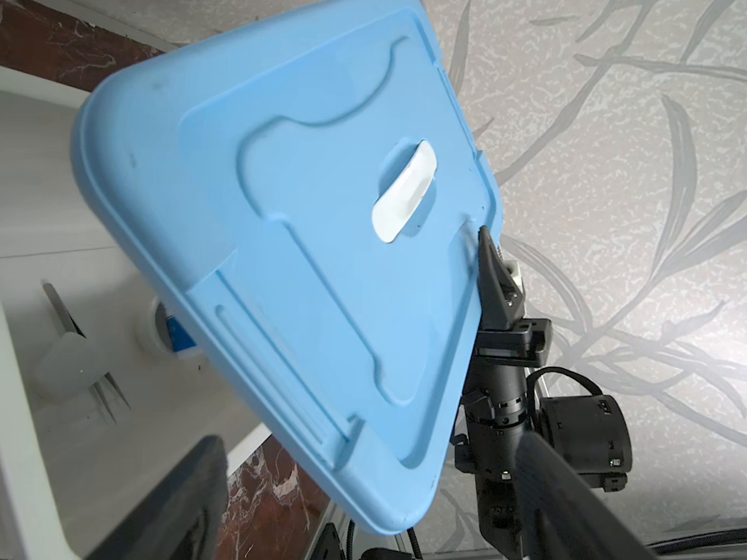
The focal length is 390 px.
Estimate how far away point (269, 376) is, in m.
0.15
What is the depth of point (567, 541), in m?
0.07
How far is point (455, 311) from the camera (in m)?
0.29
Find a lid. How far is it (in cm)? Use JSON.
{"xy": [282, 171], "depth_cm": 17.6}
